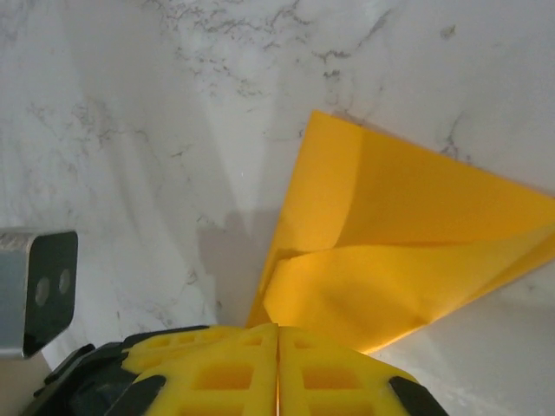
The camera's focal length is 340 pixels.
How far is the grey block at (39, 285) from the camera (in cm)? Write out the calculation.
Actual size: about 4.3 cm
Edges: (39, 235), (39, 351)
Size in pixels = 351 - 235 = 116 px
Depth = focal length * actual size / size in pixels = 340 * 4.3 / 116 = 12.6 cm
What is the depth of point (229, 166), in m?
0.166
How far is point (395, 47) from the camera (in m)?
0.108
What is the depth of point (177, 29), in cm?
18.2
